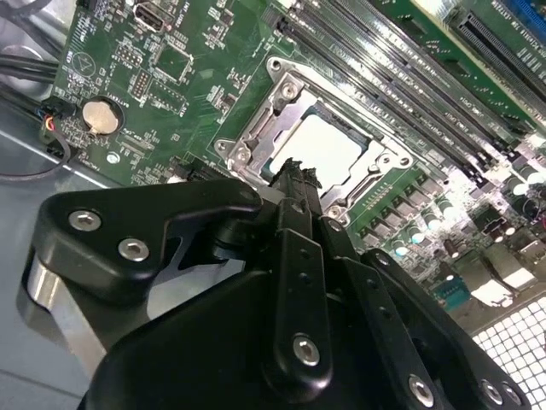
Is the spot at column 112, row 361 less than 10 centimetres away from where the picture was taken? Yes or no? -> Yes.
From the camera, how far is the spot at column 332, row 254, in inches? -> Roughly 4.2 inches.
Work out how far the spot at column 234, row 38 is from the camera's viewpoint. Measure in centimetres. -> Estimated at 16.9 centimetres.
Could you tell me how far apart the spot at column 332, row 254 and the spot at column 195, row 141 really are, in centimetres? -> Somewhere around 12.5 centimetres.
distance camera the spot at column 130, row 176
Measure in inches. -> Looks like 8.5 inches.
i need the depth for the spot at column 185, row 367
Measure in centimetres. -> Depth: 5.7 centimetres.
